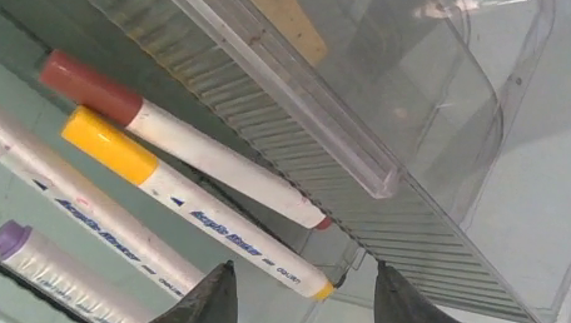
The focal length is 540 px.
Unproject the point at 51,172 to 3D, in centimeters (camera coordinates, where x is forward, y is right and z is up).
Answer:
(16.6, -7.0, -0.4)

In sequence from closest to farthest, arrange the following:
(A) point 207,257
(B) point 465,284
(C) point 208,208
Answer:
(B) point 465,284, (C) point 208,208, (A) point 207,257

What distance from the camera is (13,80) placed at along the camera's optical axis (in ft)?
0.745

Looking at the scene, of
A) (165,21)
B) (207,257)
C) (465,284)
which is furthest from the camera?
(207,257)

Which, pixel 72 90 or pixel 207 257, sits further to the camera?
pixel 207 257

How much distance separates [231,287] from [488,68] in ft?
0.551

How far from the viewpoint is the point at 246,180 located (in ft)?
0.655

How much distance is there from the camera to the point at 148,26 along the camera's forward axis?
0.132m

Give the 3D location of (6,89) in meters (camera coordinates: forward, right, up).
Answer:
(0.226, -0.112, 0.028)

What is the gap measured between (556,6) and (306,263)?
0.532 ft

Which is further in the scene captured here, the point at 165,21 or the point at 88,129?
the point at 88,129

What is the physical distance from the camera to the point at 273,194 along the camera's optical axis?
203 mm

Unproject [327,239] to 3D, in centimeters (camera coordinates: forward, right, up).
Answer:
(24.0, 1.9, -3.5)

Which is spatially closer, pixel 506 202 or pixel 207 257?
pixel 506 202

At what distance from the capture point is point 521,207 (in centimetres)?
19.7

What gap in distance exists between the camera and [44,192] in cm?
17.0

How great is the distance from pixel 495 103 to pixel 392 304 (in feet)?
0.493

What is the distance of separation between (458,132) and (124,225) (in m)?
0.135

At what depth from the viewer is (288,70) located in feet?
0.351

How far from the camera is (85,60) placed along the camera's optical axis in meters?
0.190

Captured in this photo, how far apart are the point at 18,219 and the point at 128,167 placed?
0.247 ft

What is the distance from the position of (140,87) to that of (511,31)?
165mm

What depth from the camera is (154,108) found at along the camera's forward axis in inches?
7.45
